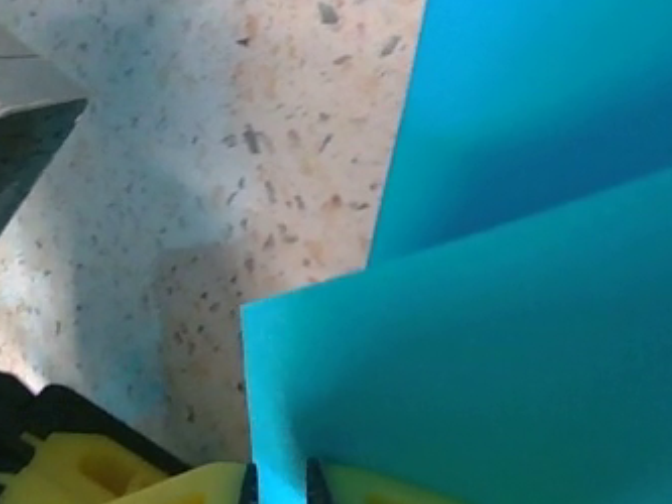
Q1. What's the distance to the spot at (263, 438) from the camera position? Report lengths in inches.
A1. roughly 3.7 inches

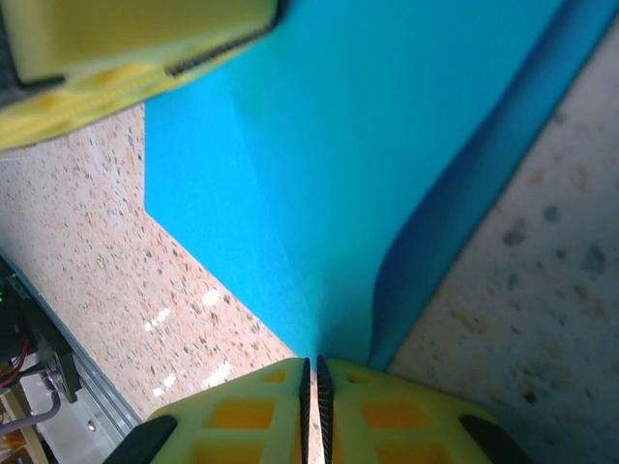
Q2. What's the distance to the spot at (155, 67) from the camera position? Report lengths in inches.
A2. roughly 2.4 inches

